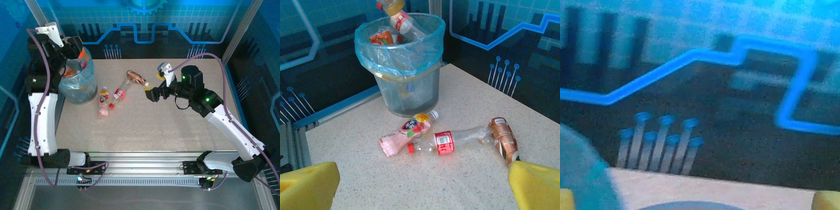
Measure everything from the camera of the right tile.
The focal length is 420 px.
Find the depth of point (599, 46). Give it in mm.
537 millimetres

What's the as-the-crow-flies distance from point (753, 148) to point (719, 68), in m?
0.177 metres

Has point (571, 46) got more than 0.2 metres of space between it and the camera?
yes

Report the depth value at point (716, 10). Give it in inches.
20.1 inches

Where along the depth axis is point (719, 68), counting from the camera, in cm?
57.4 centimetres

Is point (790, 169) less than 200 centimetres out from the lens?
yes

